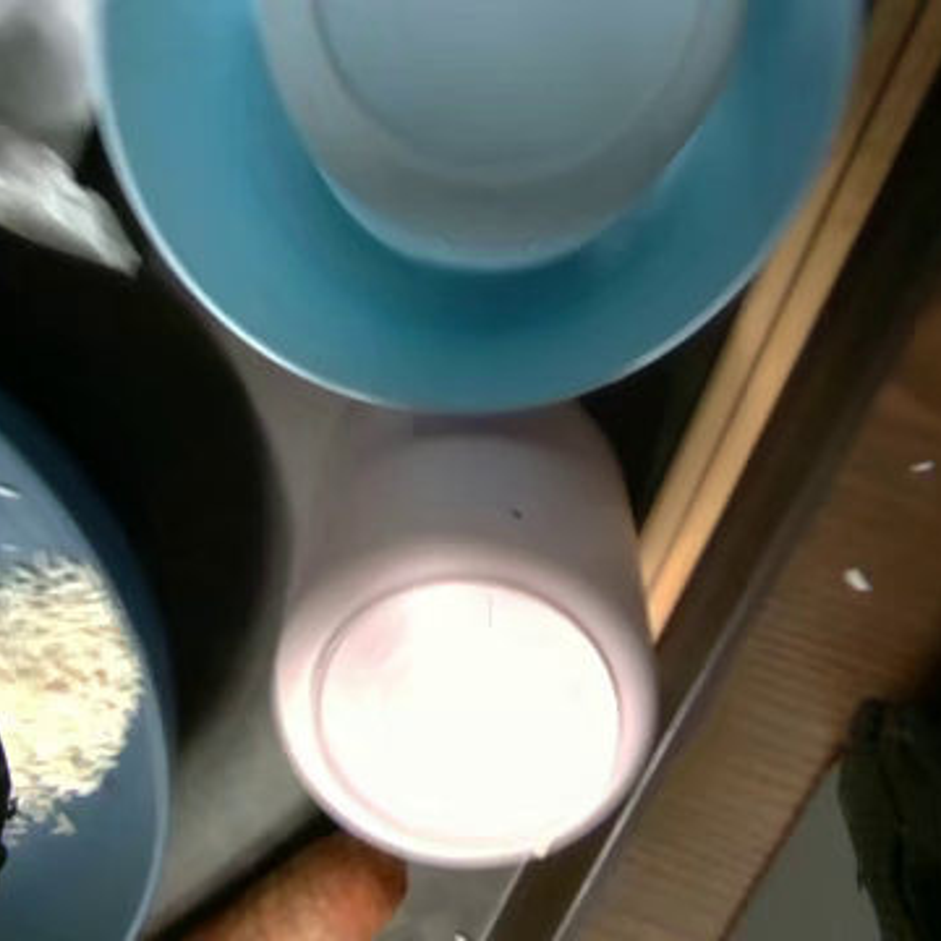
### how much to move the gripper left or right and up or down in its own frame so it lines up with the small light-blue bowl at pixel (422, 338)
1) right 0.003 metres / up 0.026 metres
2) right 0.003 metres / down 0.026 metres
1) right 0.003 metres / up 0.026 metres

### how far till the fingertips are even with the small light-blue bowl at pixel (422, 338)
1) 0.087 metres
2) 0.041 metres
1) 0.087 metres

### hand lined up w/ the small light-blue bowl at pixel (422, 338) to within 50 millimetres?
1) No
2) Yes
2) Yes

